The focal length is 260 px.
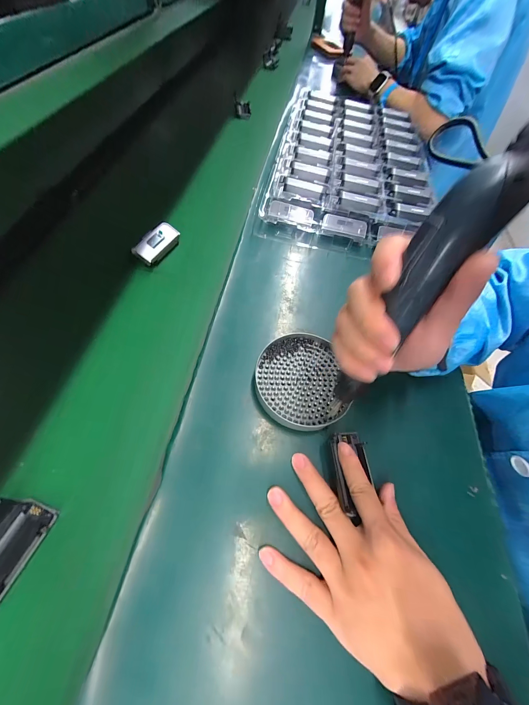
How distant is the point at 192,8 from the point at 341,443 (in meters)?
1.68

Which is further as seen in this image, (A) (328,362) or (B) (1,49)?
(B) (1,49)

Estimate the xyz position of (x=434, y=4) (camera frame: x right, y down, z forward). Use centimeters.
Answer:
(41.1, -84.0, 63.8)

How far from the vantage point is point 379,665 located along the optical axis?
18.5cm

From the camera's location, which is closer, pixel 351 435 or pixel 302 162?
pixel 351 435

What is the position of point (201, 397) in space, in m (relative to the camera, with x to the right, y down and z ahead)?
(-0.071, 0.051, 0.299)

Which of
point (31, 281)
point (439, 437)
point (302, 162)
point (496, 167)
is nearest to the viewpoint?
point (496, 167)

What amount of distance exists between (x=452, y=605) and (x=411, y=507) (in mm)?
105

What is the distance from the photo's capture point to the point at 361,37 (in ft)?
2.62

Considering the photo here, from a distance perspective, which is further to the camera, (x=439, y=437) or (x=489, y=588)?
(x=439, y=437)

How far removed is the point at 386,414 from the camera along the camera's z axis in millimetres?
358

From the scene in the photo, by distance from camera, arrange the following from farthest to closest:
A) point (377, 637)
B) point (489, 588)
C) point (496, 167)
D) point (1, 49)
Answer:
point (1, 49) → point (489, 588) → point (377, 637) → point (496, 167)

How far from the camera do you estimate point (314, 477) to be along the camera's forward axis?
0.26 meters

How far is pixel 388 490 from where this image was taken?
0.26 meters

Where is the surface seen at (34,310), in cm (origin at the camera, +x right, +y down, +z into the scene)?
(-34.5, -6.2, 39.6)

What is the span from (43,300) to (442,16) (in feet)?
3.41

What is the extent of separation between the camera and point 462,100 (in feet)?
1.98

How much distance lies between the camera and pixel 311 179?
0.46m

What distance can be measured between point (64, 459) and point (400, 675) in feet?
1.11

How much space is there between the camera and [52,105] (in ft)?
2.31

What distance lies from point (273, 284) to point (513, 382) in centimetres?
33.7

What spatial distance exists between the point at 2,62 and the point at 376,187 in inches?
48.97

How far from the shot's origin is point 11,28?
0.77 metres
